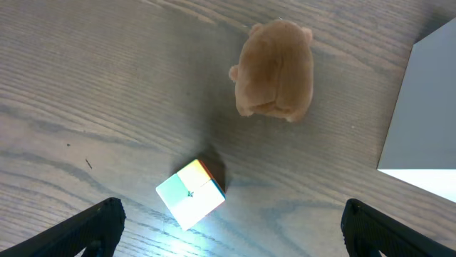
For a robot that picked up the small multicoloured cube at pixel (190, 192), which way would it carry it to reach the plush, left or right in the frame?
right
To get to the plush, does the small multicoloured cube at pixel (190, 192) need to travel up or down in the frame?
up
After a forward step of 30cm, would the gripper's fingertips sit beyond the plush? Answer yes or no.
yes
